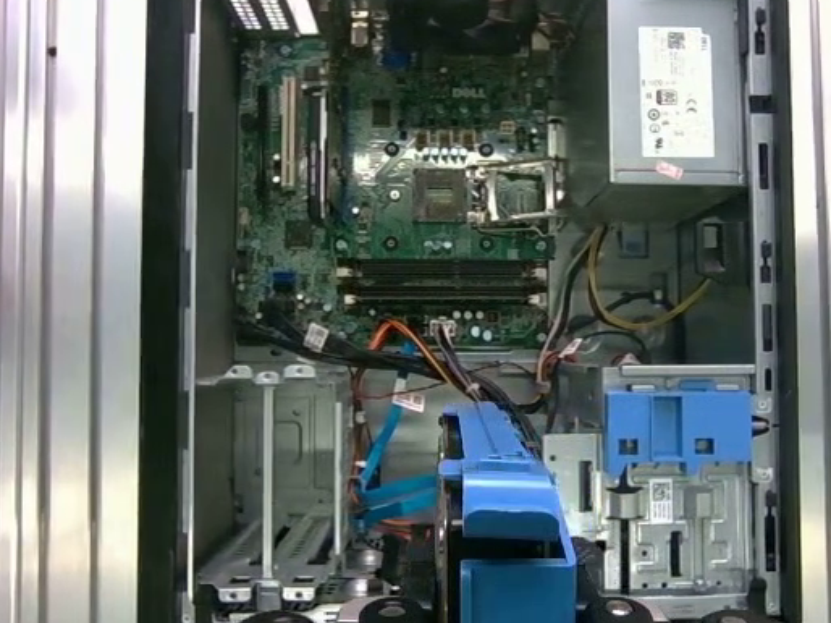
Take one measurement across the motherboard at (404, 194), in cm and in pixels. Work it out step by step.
Actual size ≈ 24.3 cm
Opposite edges: (240, 185), (550, 203)
Size in the image = sqrt((550 - 240)^2 + (203 - 185)^2) = 311 px
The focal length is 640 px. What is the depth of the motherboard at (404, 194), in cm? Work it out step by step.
Depth = focal length * actual size / size in the image = 640 * 24.3 / 311 = 50.0 cm
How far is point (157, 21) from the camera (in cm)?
34.6
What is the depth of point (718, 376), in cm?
36.3
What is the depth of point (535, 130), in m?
0.505
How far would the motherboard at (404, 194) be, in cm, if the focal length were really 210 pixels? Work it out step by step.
Depth = focal length * actual size / size in the image = 210 * 24.3 / 311 = 16.4 cm
